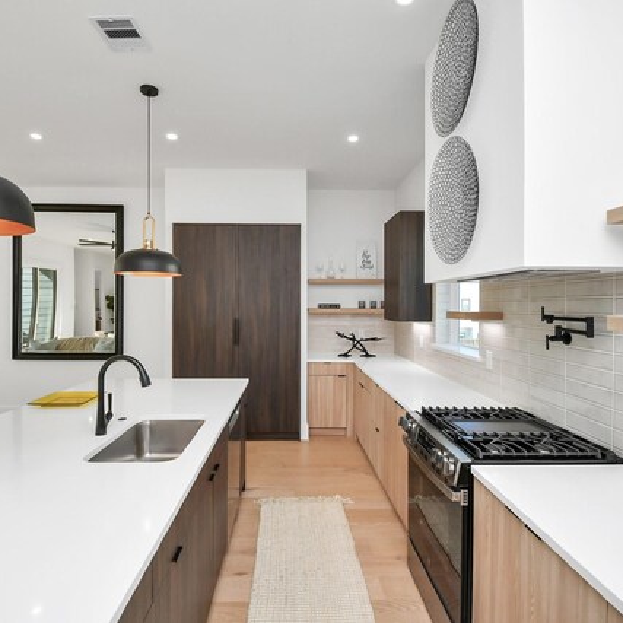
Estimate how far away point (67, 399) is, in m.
2.35
